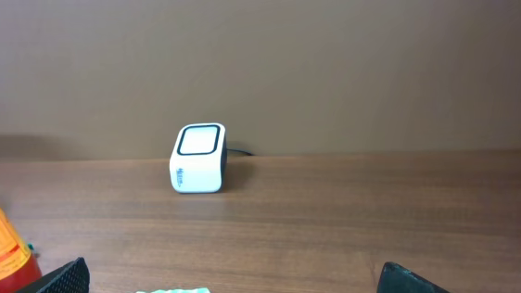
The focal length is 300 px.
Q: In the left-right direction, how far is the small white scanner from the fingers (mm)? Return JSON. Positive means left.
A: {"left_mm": 63}
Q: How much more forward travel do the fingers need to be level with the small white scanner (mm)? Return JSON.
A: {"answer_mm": 395}
